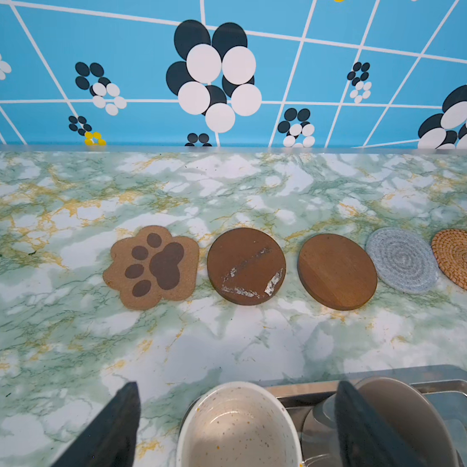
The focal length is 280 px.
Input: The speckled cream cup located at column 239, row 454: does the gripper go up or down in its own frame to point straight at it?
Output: Down.
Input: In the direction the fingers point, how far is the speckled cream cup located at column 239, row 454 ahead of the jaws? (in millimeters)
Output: Approximately 96 mm.
